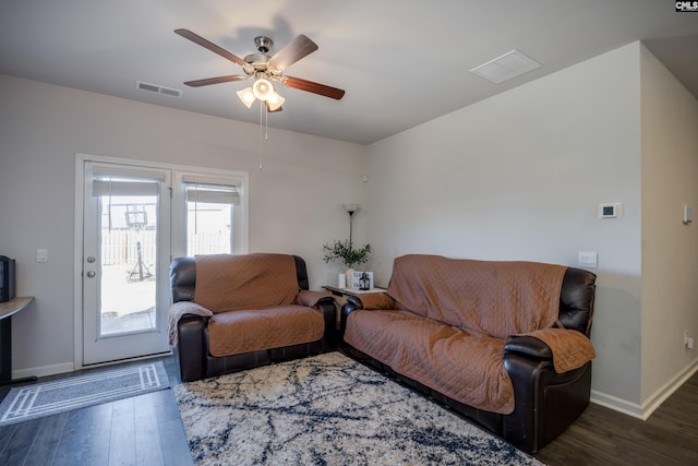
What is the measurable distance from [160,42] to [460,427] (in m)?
3.39

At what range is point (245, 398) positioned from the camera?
2.55 meters

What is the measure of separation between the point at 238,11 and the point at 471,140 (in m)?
2.48

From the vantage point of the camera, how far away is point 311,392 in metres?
2.67

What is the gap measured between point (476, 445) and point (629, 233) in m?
1.83

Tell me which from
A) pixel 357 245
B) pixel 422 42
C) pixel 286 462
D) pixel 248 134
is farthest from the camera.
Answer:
pixel 357 245

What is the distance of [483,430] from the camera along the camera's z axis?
7.09 feet

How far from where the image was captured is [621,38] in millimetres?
2312

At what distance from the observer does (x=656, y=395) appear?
2.51 metres

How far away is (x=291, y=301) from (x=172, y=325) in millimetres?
1313

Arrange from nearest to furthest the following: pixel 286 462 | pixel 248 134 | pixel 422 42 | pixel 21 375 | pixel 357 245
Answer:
pixel 286 462, pixel 422 42, pixel 21 375, pixel 248 134, pixel 357 245

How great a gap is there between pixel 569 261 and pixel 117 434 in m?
3.51

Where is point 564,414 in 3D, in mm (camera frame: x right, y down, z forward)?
(1380, 1160, 2119)

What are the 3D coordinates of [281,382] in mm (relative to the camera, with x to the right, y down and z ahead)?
(-578, 1287, 2848)

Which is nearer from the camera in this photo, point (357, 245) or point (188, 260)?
point (188, 260)

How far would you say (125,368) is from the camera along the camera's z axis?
3.25 meters

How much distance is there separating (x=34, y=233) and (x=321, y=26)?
10.3 ft

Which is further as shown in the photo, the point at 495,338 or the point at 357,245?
the point at 357,245

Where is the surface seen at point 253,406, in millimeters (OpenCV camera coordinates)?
(-705, 1280, 2441)

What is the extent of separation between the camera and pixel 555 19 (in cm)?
210

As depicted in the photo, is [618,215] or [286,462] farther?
[618,215]

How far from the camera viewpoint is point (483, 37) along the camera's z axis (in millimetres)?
2297

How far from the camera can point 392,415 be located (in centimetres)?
233
